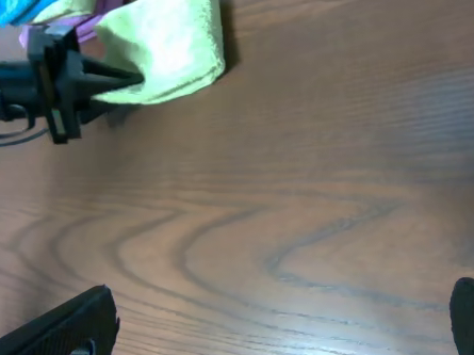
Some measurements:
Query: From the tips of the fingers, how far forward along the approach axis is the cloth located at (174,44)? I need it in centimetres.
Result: 30.7 centimeters
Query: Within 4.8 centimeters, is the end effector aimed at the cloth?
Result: nope
